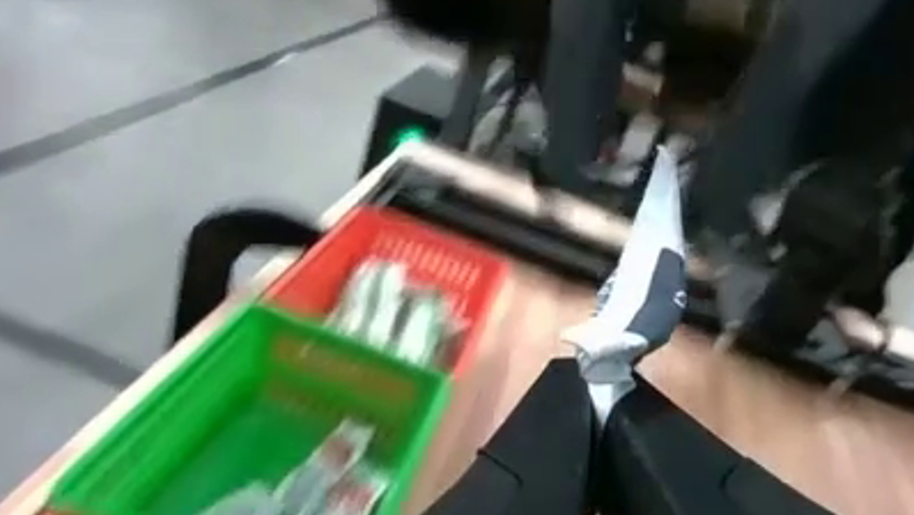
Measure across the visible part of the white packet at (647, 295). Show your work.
Physical size ~ 1.1 cm
Edge pixels: (610, 276), (681, 313)
Size in pixels = sqrt((681 - 610)**2 + (313 - 276)**2) = 80 px
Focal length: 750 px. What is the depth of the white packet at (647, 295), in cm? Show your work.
Distance = focal length * physical size / size in pixels = 750 * 1.1 / 80 = 10.3 cm
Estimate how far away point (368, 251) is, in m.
0.501
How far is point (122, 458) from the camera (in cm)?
28.9
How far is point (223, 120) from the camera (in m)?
2.720
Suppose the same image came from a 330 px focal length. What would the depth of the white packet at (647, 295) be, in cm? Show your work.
Distance = focal length * physical size / size in pixels = 330 * 1.1 / 80 = 4.5 cm
